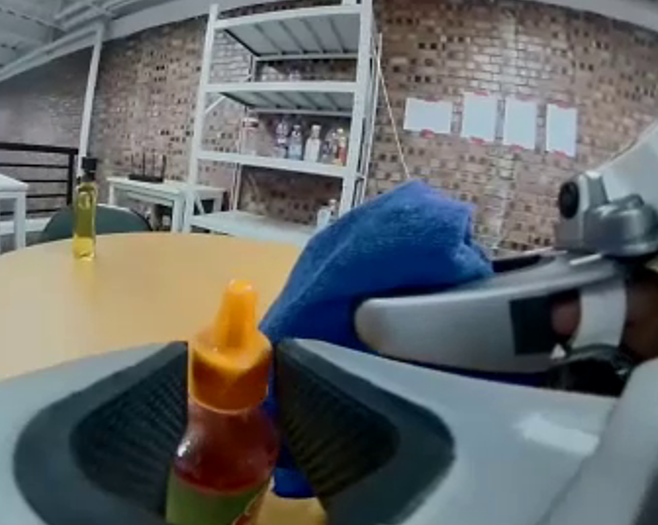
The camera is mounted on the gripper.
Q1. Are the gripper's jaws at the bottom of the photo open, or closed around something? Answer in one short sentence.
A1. The jaws are closed around a bottle.

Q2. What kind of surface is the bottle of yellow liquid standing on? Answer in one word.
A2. Table

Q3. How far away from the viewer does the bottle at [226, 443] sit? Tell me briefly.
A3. The depth is 11 cm.

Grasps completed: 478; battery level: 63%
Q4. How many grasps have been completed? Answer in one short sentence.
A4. 478 grasps have been completed.

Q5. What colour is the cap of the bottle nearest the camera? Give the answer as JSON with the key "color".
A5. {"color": "orange"}

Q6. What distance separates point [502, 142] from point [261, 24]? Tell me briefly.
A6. Just about 167 cm.

